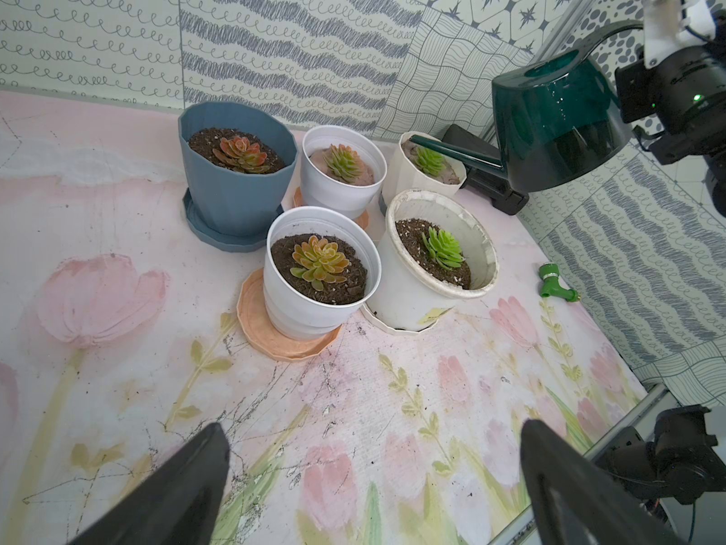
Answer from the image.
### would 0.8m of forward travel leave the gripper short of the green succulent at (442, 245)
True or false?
False

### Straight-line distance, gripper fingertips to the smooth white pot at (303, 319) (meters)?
Approximately 0.235m.

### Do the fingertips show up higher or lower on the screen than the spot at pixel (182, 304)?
In the camera image, the fingertips appear lower than the spot at pixel (182, 304).

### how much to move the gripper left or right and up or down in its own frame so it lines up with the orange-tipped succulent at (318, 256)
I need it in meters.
The gripper should go 0.061m left and 0.054m down.

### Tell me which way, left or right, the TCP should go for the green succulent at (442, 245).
Going by the photo, right.

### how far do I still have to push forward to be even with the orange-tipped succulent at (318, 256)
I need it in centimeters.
Roughly 23.9cm.

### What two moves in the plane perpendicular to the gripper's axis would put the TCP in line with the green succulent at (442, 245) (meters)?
You'd move 0.092m right and 0.076m down.

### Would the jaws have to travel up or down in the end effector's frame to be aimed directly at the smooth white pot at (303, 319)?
Go down.

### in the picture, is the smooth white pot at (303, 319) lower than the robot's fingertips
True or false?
False.

